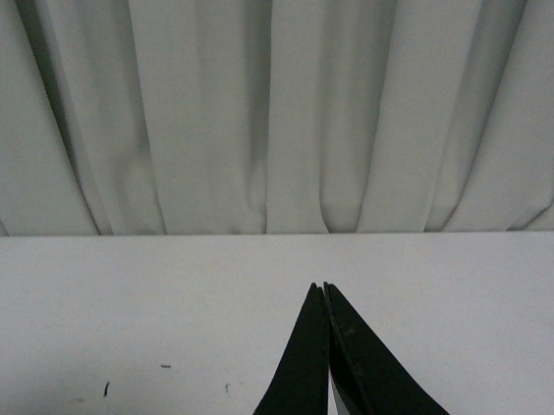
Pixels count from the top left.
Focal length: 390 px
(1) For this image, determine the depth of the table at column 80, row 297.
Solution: 477 millimetres.
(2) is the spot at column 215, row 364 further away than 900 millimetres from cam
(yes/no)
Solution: No.
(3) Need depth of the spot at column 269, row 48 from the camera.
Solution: 412 millimetres.
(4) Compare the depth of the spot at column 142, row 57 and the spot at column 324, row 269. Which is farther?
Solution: The spot at column 324, row 269.
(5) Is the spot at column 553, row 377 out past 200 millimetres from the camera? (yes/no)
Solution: Yes.
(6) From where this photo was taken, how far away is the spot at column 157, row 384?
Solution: 372 millimetres.
